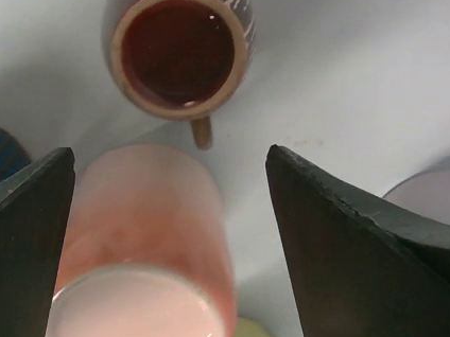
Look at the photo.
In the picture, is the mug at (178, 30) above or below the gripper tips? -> above
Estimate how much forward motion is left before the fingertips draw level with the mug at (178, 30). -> 18 mm
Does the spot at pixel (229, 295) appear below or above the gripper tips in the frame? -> below
